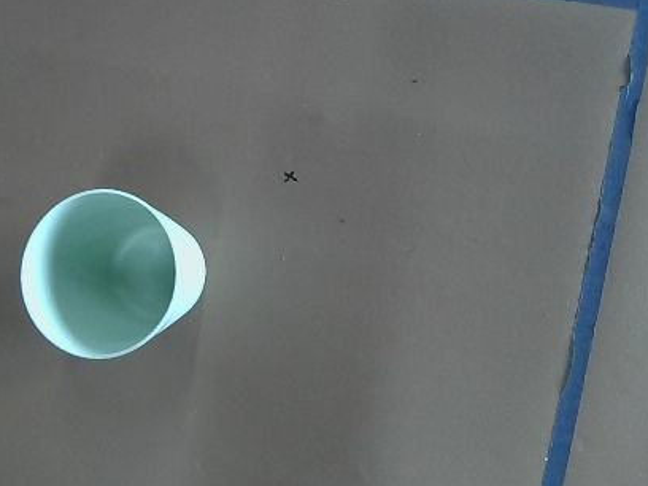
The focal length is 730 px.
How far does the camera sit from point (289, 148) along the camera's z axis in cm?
40.3

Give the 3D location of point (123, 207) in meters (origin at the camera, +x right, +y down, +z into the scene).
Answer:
(-0.099, -0.018, 0.356)

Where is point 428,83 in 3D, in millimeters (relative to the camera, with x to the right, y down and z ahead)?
(56, -86, 396)

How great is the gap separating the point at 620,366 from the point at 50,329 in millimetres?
279

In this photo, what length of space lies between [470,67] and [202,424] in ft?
0.792

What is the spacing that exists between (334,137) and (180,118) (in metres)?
0.089

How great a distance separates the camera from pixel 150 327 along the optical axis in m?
0.391

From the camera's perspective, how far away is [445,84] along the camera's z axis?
39.4 cm

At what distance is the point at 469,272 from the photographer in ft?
1.280

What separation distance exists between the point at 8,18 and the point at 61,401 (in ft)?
0.749

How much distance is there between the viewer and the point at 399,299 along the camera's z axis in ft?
1.292

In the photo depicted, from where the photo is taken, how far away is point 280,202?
15.85 inches

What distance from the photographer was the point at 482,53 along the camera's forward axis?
39.3 cm

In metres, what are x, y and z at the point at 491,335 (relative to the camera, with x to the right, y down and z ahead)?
(0.086, 0.048, 0.388)

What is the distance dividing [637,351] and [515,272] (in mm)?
70

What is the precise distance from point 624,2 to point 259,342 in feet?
0.857

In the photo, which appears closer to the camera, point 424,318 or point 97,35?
point 424,318

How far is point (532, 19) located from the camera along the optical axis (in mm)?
391

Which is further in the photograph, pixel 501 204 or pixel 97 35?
pixel 97 35

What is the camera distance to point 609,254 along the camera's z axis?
38.3 cm
